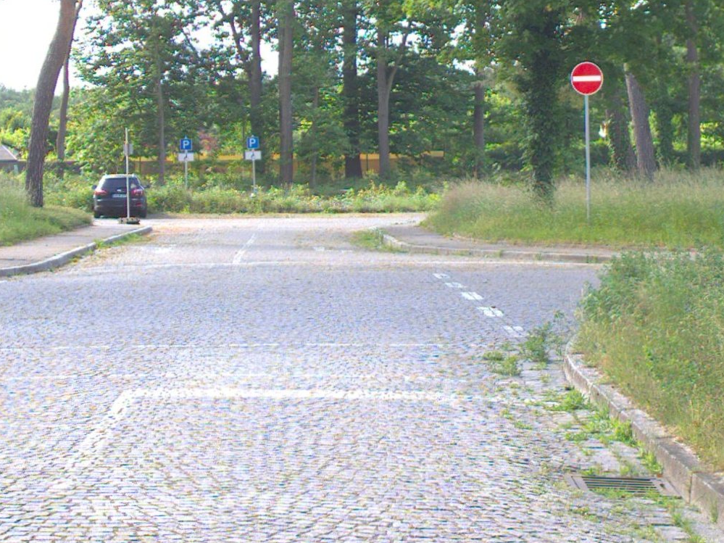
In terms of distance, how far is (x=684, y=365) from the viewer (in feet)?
51.2

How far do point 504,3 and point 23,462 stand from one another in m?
36.7

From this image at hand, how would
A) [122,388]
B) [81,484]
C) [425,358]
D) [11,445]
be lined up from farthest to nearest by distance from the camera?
[425,358], [122,388], [11,445], [81,484]

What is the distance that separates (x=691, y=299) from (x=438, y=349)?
13.1 ft

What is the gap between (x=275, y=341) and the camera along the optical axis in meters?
21.2

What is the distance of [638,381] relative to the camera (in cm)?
1625

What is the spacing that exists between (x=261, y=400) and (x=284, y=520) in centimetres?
545

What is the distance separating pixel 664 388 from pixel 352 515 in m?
4.73

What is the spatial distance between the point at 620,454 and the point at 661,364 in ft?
6.47

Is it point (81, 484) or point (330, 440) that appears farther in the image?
point (330, 440)

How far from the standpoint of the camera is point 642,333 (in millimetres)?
17752

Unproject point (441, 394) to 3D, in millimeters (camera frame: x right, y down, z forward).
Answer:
(541, 828, 16894)

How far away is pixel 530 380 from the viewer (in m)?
18.4

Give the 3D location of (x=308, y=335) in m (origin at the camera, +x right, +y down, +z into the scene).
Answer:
(-0.48, 0.56, 22.17)

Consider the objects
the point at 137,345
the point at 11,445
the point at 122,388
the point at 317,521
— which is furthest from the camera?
the point at 137,345

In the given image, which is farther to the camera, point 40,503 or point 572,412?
point 572,412

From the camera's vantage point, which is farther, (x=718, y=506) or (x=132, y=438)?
(x=132, y=438)

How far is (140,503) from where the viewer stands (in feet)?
36.6

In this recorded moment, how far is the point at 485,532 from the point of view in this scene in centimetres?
1053

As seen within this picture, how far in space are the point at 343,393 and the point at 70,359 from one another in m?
3.63

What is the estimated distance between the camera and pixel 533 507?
11.5m

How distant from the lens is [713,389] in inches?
568

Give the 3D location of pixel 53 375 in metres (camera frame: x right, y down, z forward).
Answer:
(-2.27, 0.76, 18.28)
